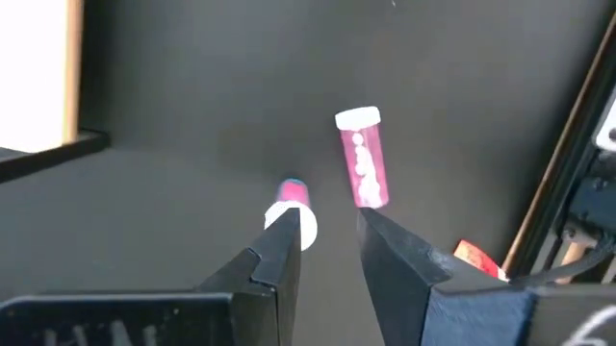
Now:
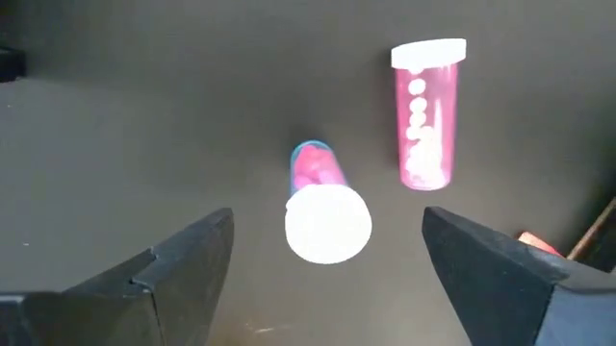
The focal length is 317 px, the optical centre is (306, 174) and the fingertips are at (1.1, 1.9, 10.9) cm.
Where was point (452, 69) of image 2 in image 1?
[376, 127]
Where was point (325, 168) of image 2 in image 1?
[295, 194]
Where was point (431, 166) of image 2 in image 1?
[374, 191]
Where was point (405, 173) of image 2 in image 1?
[358, 197]
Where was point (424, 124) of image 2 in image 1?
[365, 163]
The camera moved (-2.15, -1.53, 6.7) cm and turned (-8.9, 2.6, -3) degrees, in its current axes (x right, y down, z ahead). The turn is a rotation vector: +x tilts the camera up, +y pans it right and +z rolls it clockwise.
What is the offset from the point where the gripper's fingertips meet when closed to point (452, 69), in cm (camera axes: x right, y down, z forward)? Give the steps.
Match in image 1: (376, 127)
Lens distortion: small
Corrected for the turn = (376, 127) rotated by (8.9, -2.6, 3) degrees = (367, 79)
Disparity in x = 367 - 452 = -85 px
Pixels from centre = 367 - 306 = 61 px
Depth = (focal length · move right - pixels from centre · move ahead) / disparity = (317 · (-2.15) - 61 · 6.7) / (-85) = (-681.55 - 408.7) / (-85) = -1090.25 / (-85) = 12.8 cm
Right of the camera = (x - centre x) · depth / focal length = (452 - 306) · 12.8 / 317 = 5.9 cm
Down from the camera = (y - centre y) · depth / focal length = (69 - 174) · 12.8 / 317 = -4.2 cm
From the fingertips = (right, down, depth) - fingertips = (5.9, -4.2, 12.8) - (1.1, 1.9, 10.9) = (4.8, -6.1, 1.9) cm
Between the fingers? no
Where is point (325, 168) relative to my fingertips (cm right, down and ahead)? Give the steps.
Match in image 1: (295, 194)
Lens distortion: small
Corrected for the turn = (295, 194) rotated by (8.9, -2.6, 3) degrees = (281, 144)
Disparity in x = 281 - 325 = -44 px
Pixels from centre = 281 - 306 = -25 px
Depth = (focal length · move right - pixels from centre · move ahead) / disparity = (317 · (-2.15) - (-25) · 6.7) / (-44) = (-681.55 - (-167.5)) / (-44) = -514.05 / (-44) = 11.7 cm
Right of the camera = (x - centre x) · depth / focal length = (325 - 306) · 11.7 / 317 = 0.7 cm
Down from the camera = (y - centre y) · depth / focal length = (168 - 174) · 11.7 / 317 = -0.2 cm
From the fingertips = (right, down, depth) - fingertips = (0.7, -0.2, 11.7) - (1.1, 1.9, 10.9) = (-0.4, -2.1, 0.8) cm
Between the fingers? maybe
